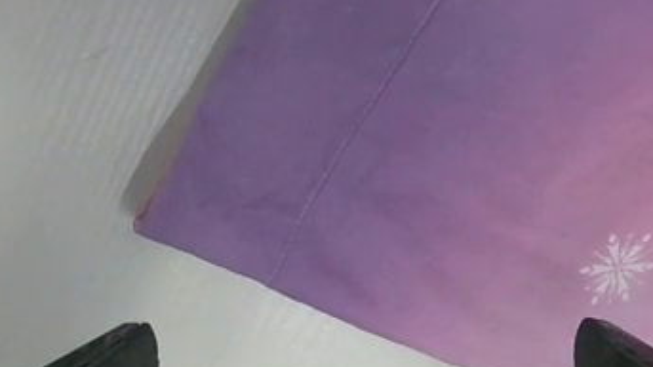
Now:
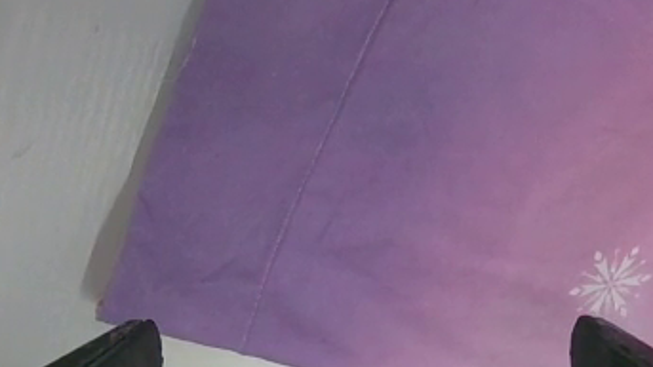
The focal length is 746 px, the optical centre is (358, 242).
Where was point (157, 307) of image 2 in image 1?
[197, 226]
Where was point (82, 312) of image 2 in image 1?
[120, 225]
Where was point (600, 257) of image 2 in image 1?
[614, 240]
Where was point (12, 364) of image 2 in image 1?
[39, 268]
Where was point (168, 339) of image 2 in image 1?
[198, 264]
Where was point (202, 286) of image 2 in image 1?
[243, 213]
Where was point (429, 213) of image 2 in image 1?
[469, 172]
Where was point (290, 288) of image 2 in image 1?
[326, 227]
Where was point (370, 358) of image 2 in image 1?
[387, 309]
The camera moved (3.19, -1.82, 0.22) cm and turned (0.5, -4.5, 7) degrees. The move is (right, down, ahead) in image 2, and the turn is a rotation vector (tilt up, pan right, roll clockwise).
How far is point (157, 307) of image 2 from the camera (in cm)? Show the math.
Same point in image 1: (197, 226)
Lens distortion: small
With the camera's turn undone = (197, 226) rotated by (-0.5, 4.5, -7) degrees = (257, 249)
Parallax in x = 257 - 157 = 100 px
Pixels from centre = 257 - 358 = -101 px
Depth = (focal length × move right - pixels from centre × move ahead) / parallax = (746 × 3.19 - (-101) × 0.22) / 100 = (2379.74 - (-22.22)) / 100 = 2401.96 / 100 = 24.0 cm
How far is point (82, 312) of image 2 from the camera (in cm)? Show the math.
Same point in image 1: (120, 225)
Lens distortion: small
With the camera's turn undone = (120, 225) rotated by (-0.5, 4.5, -7) degrees = (183, 257)
Parallax in x = 183 - 82 = 101 px
Pixels from centre = 183 - 358 = -175 px
Depth = (focal length × move right - pixels from centre × move ahead) / parallax = (746 × 3.19 - (-175) × 0.22) / 101 = (2379.74 - (-38.5)) / 101 = 2418.24 / 101 = 23.9 cm
